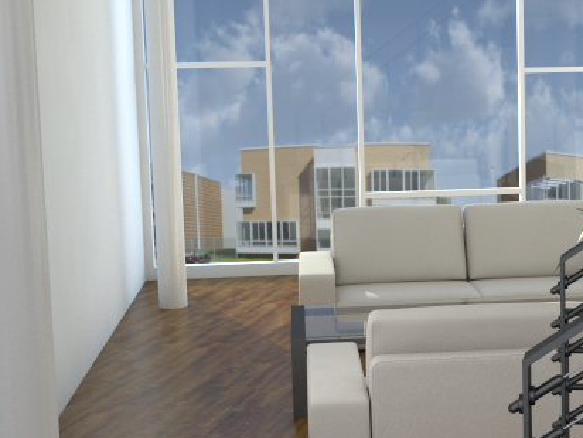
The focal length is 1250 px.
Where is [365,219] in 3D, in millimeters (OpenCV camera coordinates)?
(357, 0, 6024)

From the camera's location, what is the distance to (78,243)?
525cm

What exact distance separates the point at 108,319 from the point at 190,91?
2069mm

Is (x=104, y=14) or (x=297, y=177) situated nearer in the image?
(x=104, y=14)

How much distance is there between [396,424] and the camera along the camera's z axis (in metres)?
3.32

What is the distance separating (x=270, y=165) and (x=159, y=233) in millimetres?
1200

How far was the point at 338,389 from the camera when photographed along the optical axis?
343 cm

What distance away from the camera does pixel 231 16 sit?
763cm

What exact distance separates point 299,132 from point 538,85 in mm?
1514

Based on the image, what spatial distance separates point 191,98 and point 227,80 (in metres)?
0.24

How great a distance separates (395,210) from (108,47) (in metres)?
1.66

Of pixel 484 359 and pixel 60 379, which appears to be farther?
pixel 60 379

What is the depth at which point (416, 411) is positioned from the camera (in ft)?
10.9

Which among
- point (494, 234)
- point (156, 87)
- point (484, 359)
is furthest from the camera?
point (156, 87)

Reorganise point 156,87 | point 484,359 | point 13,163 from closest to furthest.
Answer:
point 13,163
point 484,359
point 156,87

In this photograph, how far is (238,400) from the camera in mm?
4757

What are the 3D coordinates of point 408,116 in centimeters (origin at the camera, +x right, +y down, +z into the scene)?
(72, -63, 772)

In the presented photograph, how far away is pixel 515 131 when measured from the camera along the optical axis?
7743 mm

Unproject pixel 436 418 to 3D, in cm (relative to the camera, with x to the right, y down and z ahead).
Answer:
(38, 53, 331)

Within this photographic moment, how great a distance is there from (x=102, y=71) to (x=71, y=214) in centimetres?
127

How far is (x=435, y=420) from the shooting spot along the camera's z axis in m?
3.31

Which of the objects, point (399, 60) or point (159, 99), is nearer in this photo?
point (159, 99)

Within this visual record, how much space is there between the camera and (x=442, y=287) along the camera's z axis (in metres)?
5.67
